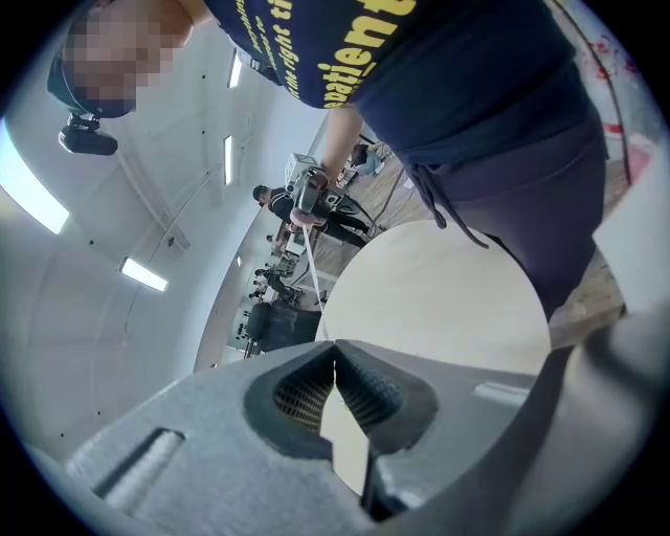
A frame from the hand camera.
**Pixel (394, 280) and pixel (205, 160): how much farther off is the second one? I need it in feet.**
approximately 6.2 feet

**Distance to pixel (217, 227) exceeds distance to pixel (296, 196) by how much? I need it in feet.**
approximately 10.9 feet

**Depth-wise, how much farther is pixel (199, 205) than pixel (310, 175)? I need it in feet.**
approximately 9.1 feet

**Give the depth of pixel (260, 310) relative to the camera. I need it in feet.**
approximately 4.4 feet

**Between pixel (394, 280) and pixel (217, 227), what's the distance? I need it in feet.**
approximately 15.7 feet

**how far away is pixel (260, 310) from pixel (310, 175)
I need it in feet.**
approximately 4.5 feet

